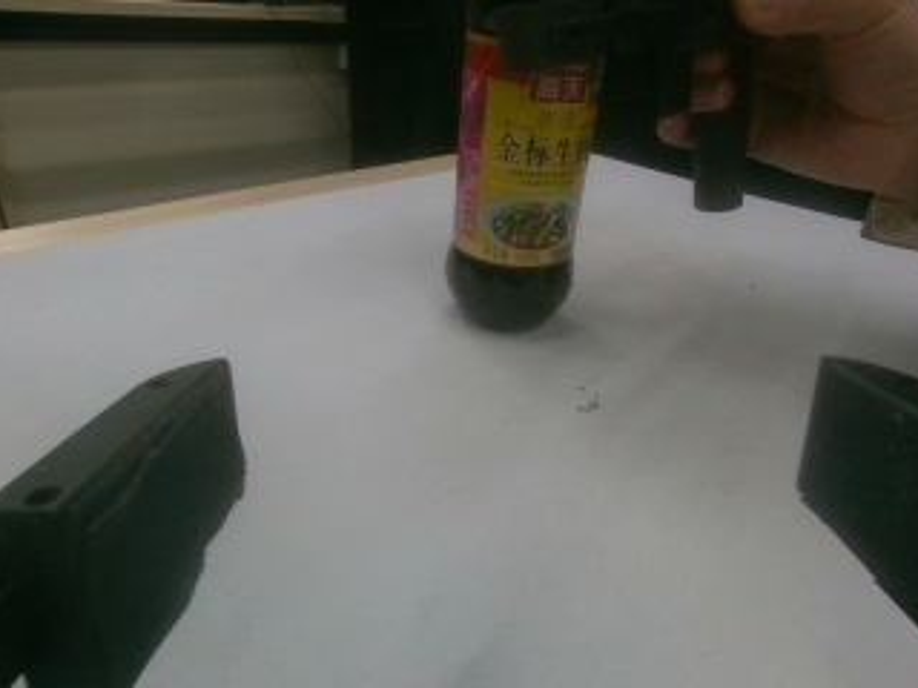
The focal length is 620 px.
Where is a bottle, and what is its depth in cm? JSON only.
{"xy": [529, 113], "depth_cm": 26.0}
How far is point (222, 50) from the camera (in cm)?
150.1
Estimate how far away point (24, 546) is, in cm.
5.6
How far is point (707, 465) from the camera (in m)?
0.24
